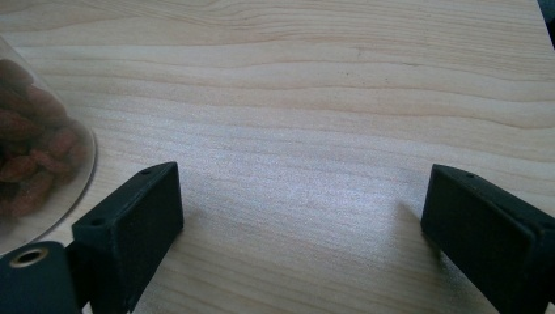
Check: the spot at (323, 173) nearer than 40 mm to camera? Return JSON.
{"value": false}
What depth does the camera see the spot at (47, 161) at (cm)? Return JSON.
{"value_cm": 9.2}
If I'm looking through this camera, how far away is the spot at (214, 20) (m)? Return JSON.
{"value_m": 0.150}
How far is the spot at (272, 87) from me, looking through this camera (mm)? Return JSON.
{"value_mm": 130}
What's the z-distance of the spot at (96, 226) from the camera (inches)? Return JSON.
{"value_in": 2.2}
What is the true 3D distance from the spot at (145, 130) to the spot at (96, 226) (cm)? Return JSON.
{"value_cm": 7.1}
